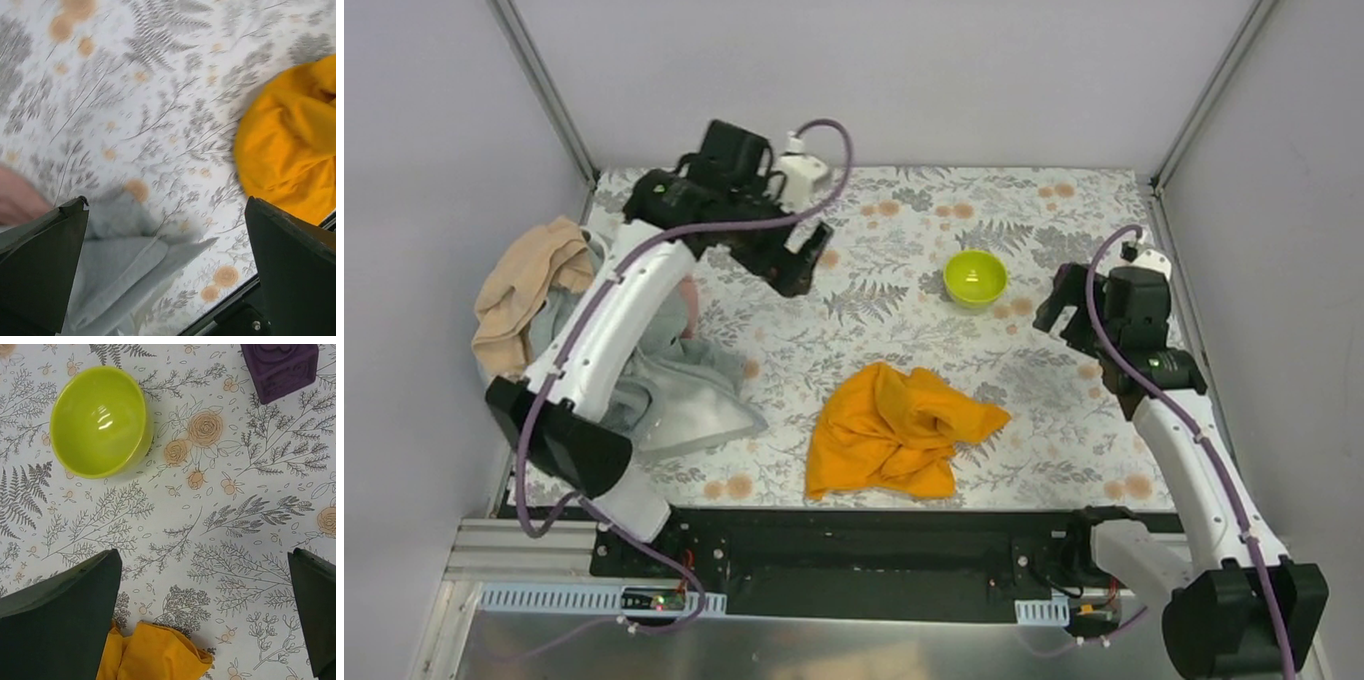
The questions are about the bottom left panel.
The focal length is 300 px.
By how much, and which way, is the purple block at column 277, row 358 off to the side of the gripper, in centimeters? Tell me briefly.
From here, 6.0 cm to the right.
